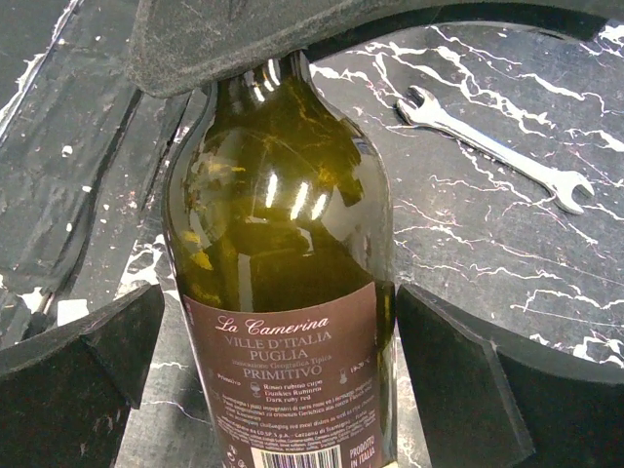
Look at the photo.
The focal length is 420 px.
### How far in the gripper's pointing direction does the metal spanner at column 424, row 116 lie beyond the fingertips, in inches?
7.8 in

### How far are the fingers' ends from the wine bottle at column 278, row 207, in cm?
4.9 cm

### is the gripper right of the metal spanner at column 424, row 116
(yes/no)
No

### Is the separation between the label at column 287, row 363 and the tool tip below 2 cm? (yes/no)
No

